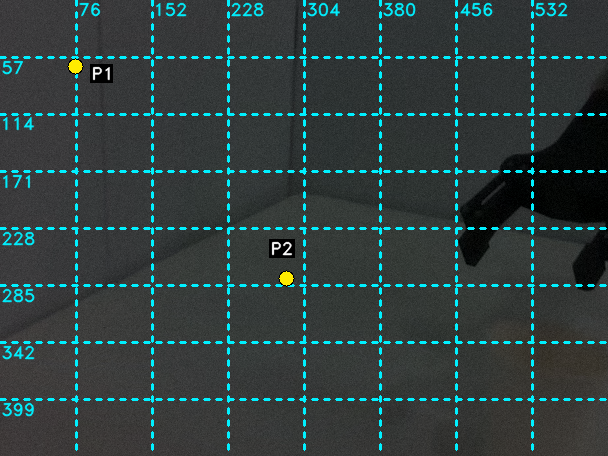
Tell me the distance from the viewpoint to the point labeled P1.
Somewhere near 60.6 centimeters.
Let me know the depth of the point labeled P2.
It's about 73.4 centimeters away.
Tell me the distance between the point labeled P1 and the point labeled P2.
approx 26.0 centimeters
